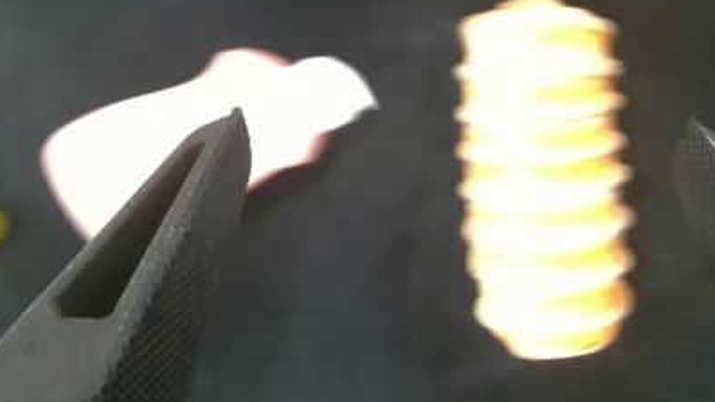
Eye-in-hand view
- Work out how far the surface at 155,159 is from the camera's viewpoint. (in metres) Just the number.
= 0.215
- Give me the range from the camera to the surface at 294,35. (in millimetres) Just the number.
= 233
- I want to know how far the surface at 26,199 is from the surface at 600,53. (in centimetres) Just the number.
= 23.8
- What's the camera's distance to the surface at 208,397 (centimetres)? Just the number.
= 27.8
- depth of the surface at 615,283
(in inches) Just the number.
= 8.5
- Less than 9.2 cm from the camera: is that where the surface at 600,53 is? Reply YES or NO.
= NO
